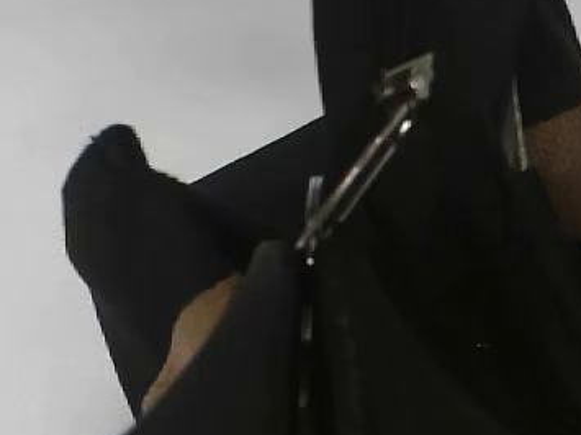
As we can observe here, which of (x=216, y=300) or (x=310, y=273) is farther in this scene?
(x=216, y=300)

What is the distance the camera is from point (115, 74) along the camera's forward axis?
347 millimetres

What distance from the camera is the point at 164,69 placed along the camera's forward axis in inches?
13.72

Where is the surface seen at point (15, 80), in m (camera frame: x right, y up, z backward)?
(-0.117, 0.058, -0.343)

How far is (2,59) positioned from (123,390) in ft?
0.484

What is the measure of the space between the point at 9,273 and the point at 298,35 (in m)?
0.158

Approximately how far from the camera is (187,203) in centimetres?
15.0

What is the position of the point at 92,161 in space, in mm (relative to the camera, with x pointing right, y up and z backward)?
(-38, 11, -154)

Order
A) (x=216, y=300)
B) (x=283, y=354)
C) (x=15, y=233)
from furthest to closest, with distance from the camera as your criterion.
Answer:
(x=15, y=233) → (x=216, y=300) → (x=283, y=354)

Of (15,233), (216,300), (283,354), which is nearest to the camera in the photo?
(283,354)

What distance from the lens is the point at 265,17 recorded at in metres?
0.355

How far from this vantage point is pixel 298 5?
0.358 metres

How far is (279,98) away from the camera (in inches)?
13.78

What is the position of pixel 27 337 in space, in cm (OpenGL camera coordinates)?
(-10.3, -4.7, -32.7)

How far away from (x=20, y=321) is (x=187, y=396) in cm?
26.6

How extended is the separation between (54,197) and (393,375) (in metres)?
0.275

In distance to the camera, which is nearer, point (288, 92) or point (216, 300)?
point (216, 300)

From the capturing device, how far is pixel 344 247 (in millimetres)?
115

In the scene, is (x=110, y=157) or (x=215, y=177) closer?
(x=110, y=157)

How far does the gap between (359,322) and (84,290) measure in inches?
9.97

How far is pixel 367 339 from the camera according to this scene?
91 mm

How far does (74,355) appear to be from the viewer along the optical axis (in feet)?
1.072

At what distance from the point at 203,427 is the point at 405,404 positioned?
0.063ft
